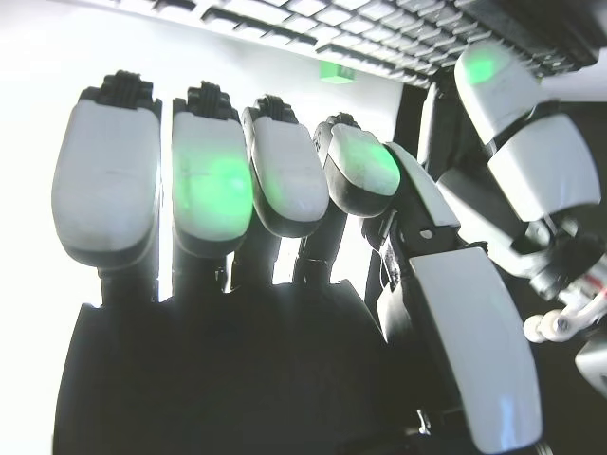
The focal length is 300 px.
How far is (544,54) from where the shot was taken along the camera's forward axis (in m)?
0.201

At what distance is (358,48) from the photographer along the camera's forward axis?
207 millimetres

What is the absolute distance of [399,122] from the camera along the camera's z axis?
0.525m

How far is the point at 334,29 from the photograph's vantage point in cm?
17.9

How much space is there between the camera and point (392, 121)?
1.724 feet
